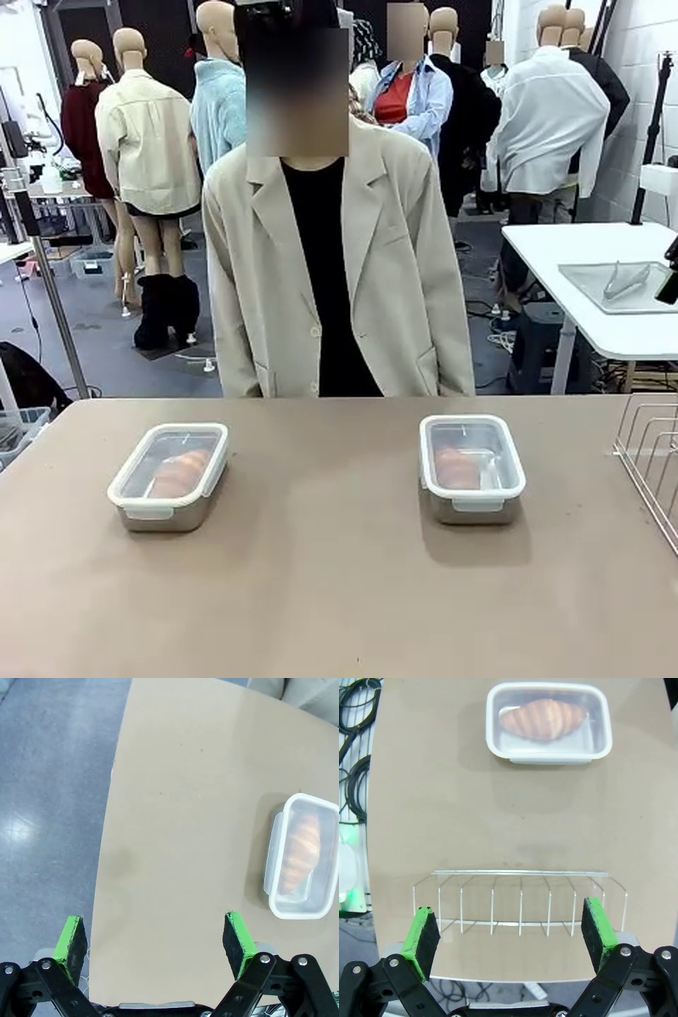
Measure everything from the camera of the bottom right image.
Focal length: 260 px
Prompt: Find the depth of the spot at pixel <498, 714>.
Response: About 15.2 in

Prompt: When you look at this photo, can you tell me which of the two, the spot at pixel <387, 719> or the spot at pixel <363, 734>, is positioned farther away from the camera that took it?
Response: The spot at pixel <363, 734>

Prompt: Tell me how far into the scene the spot at pixel <377, 766> sits, measured from the camera.
Response: About 17.7 in

Prompt: The spot at pixel <363, 734> and the spot at pixel <387, 719>: distance?
Response: About 7.7 in

Prompt: I'm wondering how far the spot at pixel <482, 777> is from the spot at pixel <489, 813>.
Response: About 2.6 in

